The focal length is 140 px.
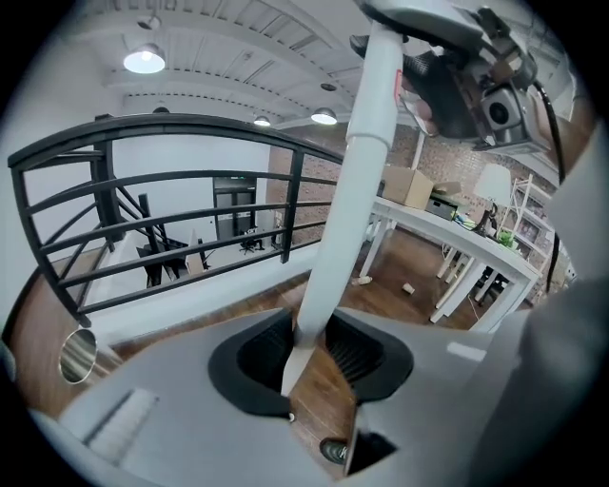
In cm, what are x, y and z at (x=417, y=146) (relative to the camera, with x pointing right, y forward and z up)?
(230.9, 217.8, 190.1)

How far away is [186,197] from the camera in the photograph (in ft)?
12.78

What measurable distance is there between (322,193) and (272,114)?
401.0 centimetres

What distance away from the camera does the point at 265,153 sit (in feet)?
17.73

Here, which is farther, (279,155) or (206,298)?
(279,155)

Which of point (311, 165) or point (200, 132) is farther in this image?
point (311, 165)

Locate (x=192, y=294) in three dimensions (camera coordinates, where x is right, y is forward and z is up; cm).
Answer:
(-65.4, 68.5, -32.2)

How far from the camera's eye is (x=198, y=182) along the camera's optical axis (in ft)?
13.25

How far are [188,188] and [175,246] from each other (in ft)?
6.43

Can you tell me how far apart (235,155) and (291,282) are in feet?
17.97

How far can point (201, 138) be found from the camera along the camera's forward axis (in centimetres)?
347.2

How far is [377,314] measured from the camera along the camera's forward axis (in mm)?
909

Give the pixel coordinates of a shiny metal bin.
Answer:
(76, 354)

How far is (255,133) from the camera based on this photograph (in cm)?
55.5

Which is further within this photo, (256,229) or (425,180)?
(256,229)

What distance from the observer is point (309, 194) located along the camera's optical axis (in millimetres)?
4676

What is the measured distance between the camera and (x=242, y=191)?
568.1cm

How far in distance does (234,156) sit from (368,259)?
5.65m

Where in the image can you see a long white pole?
[366, 161]
